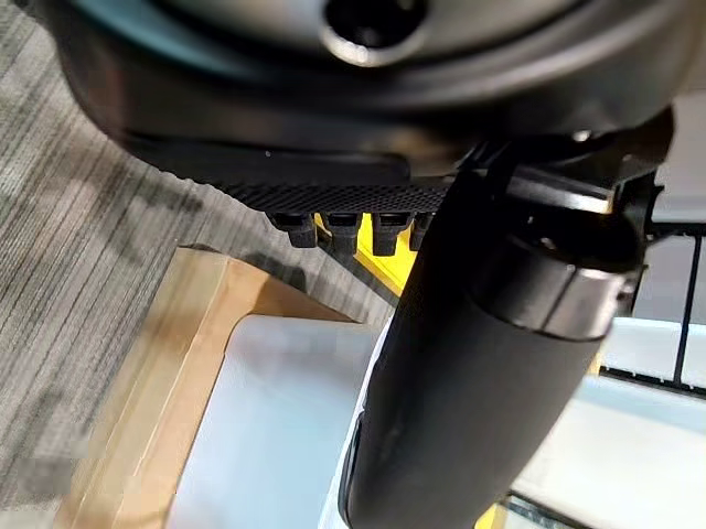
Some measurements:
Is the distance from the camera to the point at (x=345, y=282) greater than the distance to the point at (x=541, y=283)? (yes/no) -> Yes
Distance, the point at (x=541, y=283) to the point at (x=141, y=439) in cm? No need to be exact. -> 53
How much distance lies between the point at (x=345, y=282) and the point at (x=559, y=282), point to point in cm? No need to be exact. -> 88
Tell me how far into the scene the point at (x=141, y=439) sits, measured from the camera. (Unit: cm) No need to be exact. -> 42
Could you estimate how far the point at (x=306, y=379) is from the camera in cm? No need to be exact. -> 34
